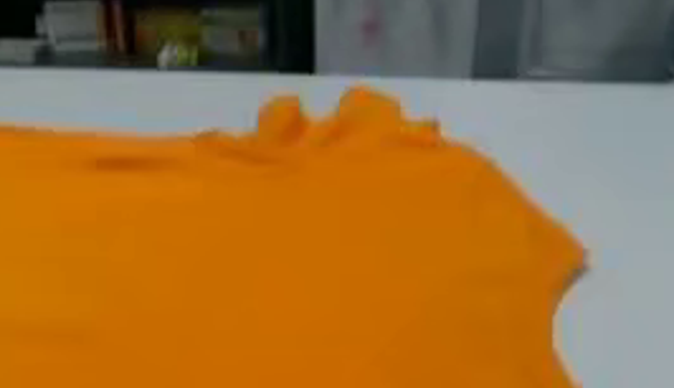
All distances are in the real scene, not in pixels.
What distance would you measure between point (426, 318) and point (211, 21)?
159.0 cm

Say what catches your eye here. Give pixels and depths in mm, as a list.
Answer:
- orange T-shirt (84, 366): 380 mm

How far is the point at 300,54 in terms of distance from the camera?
189.0cm

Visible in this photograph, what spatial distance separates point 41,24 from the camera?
1936 mm

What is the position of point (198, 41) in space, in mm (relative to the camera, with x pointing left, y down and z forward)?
(317, -340, 1907)

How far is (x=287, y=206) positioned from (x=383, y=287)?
4.25 inches

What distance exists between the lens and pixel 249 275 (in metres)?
0.455

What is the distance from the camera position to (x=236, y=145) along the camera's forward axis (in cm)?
59.7

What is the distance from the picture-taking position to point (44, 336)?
404 millimetres

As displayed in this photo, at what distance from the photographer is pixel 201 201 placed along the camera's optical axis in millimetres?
533

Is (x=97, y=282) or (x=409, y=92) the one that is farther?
(x=409, y=92)

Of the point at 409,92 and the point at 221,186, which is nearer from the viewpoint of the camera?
the point at 221,186

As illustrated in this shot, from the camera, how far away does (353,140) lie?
61.2 centimetres

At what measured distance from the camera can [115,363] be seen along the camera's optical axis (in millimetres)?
382

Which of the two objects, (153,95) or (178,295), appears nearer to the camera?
(178,295)

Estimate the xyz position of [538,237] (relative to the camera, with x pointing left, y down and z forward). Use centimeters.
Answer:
(-11.4, 2.6, 48.7)

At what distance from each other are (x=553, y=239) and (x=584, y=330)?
8.1 cm

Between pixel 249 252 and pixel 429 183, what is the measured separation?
0.448 feet
